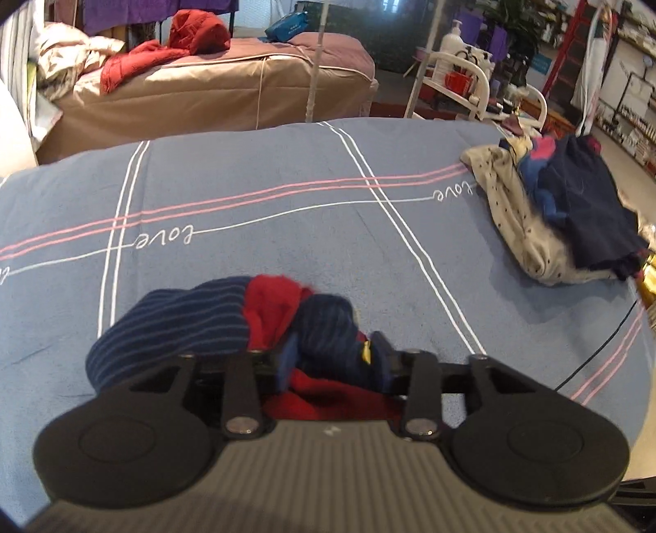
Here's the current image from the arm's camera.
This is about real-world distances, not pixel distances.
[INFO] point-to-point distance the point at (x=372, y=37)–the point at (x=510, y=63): 2.710 metres
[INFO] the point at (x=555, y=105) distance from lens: 1.835 metres
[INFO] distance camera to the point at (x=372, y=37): 2.776 metres
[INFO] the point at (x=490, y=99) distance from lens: 0.820 metres
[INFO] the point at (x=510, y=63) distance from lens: 0.794 metres
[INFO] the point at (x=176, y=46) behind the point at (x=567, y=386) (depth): 0.624 metres
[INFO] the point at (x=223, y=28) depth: 0.799 metres
